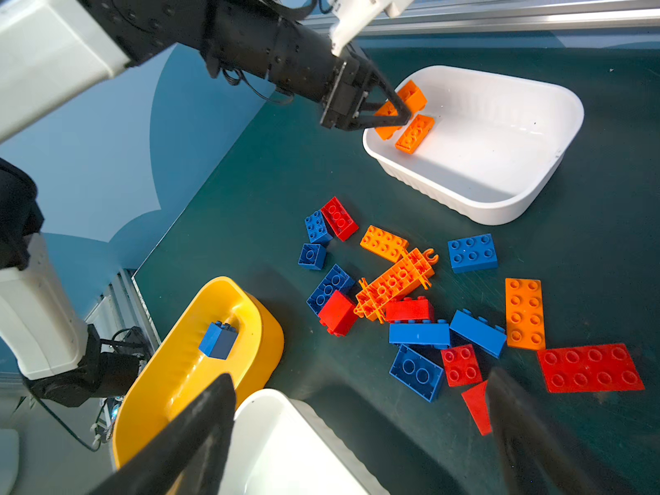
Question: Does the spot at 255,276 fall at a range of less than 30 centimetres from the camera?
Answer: Nope.

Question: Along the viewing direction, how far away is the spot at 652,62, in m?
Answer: I'd estimate 0.288 metres.

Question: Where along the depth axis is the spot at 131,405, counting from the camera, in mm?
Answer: It's about 432 millimetres away.

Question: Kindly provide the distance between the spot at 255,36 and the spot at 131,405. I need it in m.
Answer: 0.474 metres

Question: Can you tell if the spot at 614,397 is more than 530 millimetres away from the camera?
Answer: Nope.

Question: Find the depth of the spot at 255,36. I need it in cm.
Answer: 23.0 centimetres or so.

